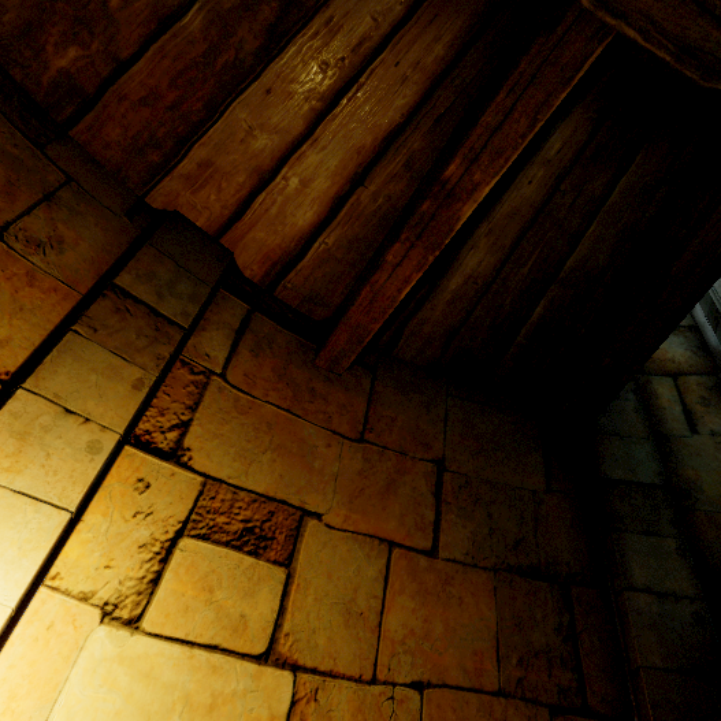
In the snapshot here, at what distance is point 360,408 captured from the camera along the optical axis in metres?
3.30

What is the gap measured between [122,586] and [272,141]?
7.77 ft

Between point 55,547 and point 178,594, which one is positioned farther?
point 178,594

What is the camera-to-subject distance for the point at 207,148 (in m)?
2.57

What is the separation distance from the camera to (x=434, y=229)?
7.33 ft

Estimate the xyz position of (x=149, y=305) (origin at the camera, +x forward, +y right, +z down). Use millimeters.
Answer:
(2563, -1205, -324)

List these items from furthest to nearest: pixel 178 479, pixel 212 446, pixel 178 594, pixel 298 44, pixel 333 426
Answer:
pixel 333 426, pixel 212 446, pixel 178 479, pixel 178 594, pixel 298 44

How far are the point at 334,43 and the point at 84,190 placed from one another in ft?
5.66

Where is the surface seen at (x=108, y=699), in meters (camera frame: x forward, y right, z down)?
(1.92, -1.02, 1.37)

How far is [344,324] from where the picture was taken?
2.92 metres

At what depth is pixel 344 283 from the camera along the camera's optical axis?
3188 millimetres

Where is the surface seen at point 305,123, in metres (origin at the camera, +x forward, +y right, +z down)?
(2.35, -0.30, -1.31)

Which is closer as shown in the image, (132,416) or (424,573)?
(132,416)

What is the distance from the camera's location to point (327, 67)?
2.12 metres

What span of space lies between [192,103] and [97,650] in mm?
2665

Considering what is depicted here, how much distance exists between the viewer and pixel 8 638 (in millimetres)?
1768

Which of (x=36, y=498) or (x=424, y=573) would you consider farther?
(x=424, y=573)

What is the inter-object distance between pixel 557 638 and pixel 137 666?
226 centimetres

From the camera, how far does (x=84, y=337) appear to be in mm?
2262

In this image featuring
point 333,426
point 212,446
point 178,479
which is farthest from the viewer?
point 333,426

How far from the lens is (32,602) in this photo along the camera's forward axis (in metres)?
1.89

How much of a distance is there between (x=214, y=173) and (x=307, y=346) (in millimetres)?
1341

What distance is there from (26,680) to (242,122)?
2686 mm
